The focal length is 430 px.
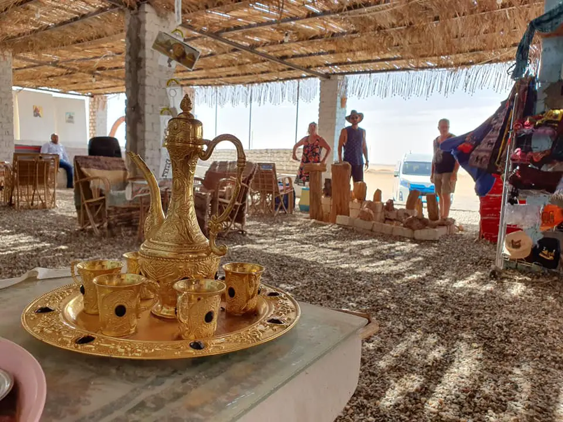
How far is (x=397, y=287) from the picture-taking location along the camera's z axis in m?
3.06

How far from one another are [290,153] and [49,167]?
651 centimetres

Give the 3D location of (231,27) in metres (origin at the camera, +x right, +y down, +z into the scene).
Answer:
(-0.70, -2.54, 5.89)

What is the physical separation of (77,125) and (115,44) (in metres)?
8.24

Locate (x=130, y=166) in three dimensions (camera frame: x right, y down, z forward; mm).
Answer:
(-1769, -519, 4980)

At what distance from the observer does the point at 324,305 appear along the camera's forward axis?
101 inches

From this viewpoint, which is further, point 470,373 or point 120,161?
point 120,161

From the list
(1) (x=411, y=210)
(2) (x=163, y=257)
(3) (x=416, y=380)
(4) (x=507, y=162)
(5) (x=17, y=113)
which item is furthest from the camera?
(5) (x=17, y=113)

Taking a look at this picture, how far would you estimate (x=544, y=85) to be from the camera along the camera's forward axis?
339cm

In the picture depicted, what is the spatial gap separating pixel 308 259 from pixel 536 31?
8.53 feet

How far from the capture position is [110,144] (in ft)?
25.8

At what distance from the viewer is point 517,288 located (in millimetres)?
3170

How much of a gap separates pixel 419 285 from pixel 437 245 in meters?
1.74

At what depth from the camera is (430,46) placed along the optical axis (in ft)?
19.7

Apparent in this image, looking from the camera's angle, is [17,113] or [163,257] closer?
[163,257]

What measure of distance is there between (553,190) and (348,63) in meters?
5.13

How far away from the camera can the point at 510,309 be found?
2666 mm

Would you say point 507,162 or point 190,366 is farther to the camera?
point 507,162

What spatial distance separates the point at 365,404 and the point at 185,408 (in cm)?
113

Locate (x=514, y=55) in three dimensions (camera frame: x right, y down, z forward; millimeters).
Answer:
(3390, -2256, 6184)

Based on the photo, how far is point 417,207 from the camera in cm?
567

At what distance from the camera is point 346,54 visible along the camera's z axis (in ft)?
22.8

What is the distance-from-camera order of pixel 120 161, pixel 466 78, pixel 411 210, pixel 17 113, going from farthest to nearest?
1. pixel 17 113
2. pixel 466 78
3. pixel 411 210
4. pixel 120 161
